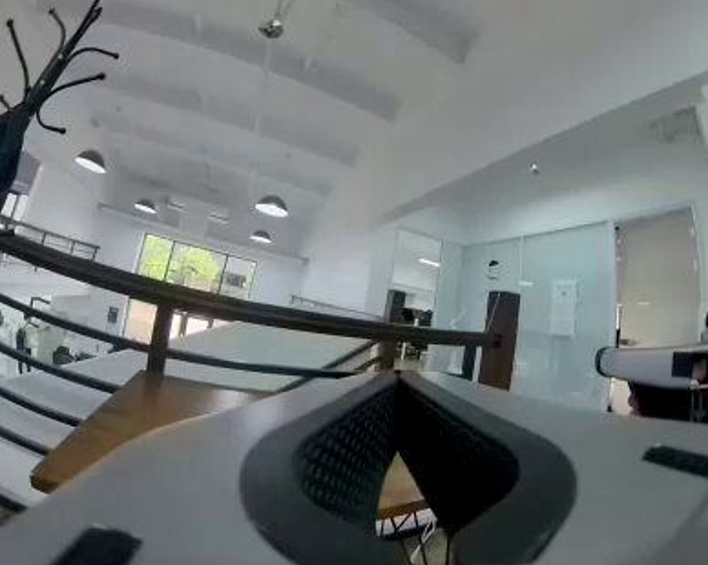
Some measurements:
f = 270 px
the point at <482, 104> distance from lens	5.9 feet
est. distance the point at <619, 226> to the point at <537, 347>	6.0 feet
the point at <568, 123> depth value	3.6 feet
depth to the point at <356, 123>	12.6 feet
